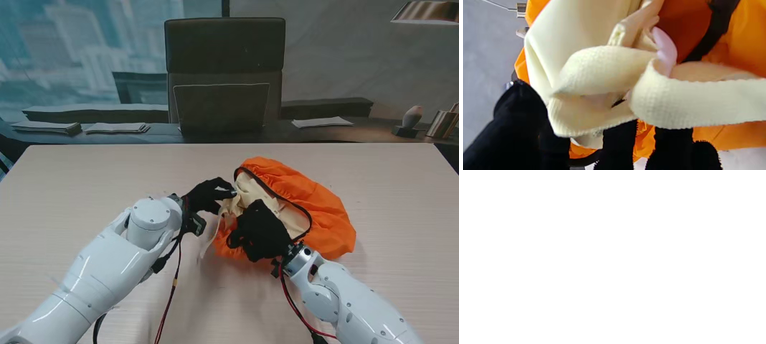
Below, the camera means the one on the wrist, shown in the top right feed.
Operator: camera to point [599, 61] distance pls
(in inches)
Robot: Point [599, 61] sits about 3.2 inches away.
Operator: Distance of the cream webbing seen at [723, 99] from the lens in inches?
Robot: Around 2.7 inches.
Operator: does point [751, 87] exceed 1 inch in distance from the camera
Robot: yes
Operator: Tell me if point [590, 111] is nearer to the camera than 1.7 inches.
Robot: no
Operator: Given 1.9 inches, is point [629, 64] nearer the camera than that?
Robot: no
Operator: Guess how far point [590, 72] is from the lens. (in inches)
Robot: Depth: 3.2 inches.
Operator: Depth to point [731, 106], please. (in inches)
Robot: It's roughly 2.7 inches from the lens.
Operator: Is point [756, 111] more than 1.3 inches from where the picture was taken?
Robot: yes
